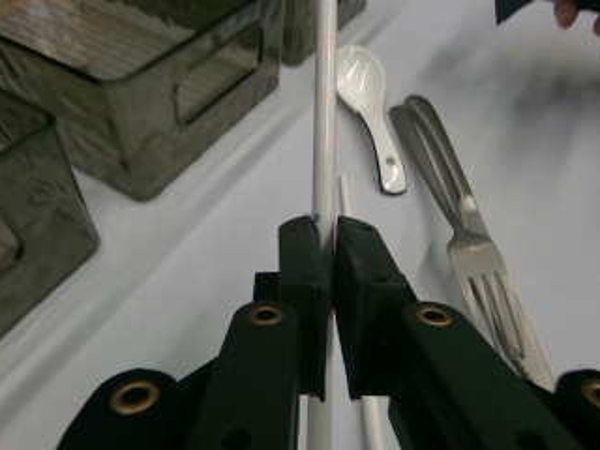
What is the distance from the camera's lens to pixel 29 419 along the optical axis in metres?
0.156

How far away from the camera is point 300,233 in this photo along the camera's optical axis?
0.317 ft

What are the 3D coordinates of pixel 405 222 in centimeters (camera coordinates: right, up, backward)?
(6.2, 0.2, -24.0)

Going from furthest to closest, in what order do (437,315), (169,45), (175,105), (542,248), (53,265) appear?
(169,45) > (542,248) > (175,105) > (53,265) > (437,315)

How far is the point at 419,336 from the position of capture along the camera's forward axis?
6.5 centimetres

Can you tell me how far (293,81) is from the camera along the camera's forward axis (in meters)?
0.316

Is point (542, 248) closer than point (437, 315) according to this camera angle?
No

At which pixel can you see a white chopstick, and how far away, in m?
[323, 113], 0.122 m

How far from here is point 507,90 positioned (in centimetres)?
33.9

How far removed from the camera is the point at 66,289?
0.625 feet

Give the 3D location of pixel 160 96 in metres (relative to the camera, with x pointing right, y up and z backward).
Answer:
(-0.067, 0.062, -0.193)

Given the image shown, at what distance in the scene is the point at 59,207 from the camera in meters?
0.170

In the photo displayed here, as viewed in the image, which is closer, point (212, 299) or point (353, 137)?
point (212, 299)

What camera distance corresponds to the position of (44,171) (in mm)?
154

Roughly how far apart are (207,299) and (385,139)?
15.1 cm

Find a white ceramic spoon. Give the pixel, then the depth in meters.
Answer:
(364, 89), 0.304 meters

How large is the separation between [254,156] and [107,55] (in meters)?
0.159

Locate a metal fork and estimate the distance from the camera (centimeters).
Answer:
(477, 254), 19.7 centimeters

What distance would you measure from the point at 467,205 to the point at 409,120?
8.2 cm

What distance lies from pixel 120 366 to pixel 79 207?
0.073 m
